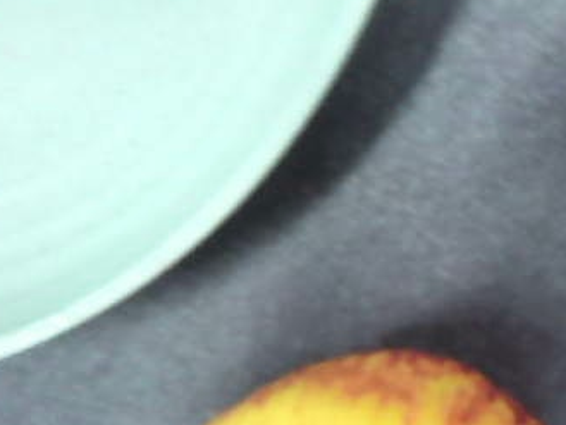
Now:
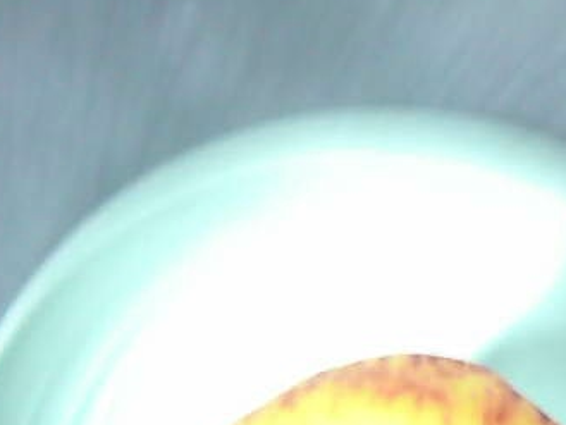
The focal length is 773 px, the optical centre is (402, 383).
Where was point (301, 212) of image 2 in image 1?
out of view
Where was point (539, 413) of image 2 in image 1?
moved
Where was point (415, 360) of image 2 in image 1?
moved
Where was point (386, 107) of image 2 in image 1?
out of view
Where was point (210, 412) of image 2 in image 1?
out of view
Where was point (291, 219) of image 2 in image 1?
out of view
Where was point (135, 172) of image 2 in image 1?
out of view
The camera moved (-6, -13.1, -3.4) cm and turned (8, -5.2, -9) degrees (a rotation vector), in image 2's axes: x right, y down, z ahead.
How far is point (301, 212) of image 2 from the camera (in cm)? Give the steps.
Same point in image 1: out of view, so can't triangulate
Estimated depth ≈ 18.3 cm
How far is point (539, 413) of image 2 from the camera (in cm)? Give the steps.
Same point in image 1: it moved, so can't triangulate
Estimated depth ≈ 9.4 cm
